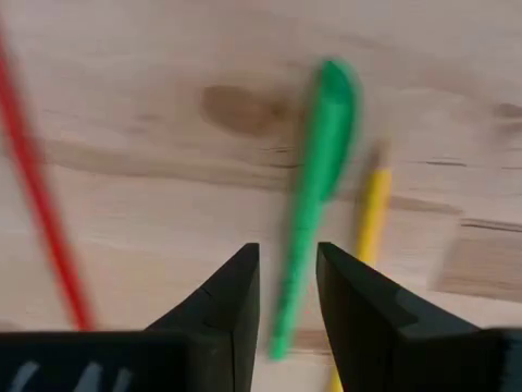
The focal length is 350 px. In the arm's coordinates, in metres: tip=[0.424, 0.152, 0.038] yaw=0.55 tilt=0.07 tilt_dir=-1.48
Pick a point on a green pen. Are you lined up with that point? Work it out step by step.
Green pen: pixel (318, 185)
Going straight down, the gripper lands at: (287, 202)
Error right in the image ≈ 0.011 m
Error up in the image ≈ 0.011 m
Image right, in the arm's axes = (cos(yaw), sin(yaw)) = (cos(0.55), sin(0.55)) = (0.853, 0.523)
Image up, in the arm's axes = (-sin(yaw), cos(yaw)) = (-0.523, 0.853)
Move = error right · image right + error up · image up = 0.011 · (0.853, 0.523) + 0.011 · (-0.523, 0.853) = (0.004, 0.015) m
New position = tip + move = (0.424, 0.152) + (0.004, 0.015) = (0.428, 0.167) m
Distance to move = √(0.004² + 0.015²) = 0.016 m
Lined up (within 0.02 m)? 0.016 < 0.02, so yes
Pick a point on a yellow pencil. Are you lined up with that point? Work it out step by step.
Yellow pencil: pixel (371, 212)
Going straight down, the gripper lands at: (287, 202)
Error right in the image ≈ 0.036 m
Error up in the image ≈ -0.003 m
Image right, in the arm's axes = (cos(yaw), sin(yaw)) = (cos(0.55), sin(0.55)) = (0.853, 0.523)
Image up, in the arm's axes = (-sin(yaw), cos(yaw)) = (-0.523, 0.853)
Move = error right · image right + error up · image up = 0.036 · (0.853, 0.523) + (-0.003) · (-0.523, 0.853) = (0.032, 0.016) m
New position = tip + move = (0.424, 0.152) + (0.032, 0.016) = (0.456, 0.168) m
Distance to move = √(0.032² + 0.016²) = 0.036 m
Lined up (within 0.02 m)? 0.036 ≥ 0.02, so no
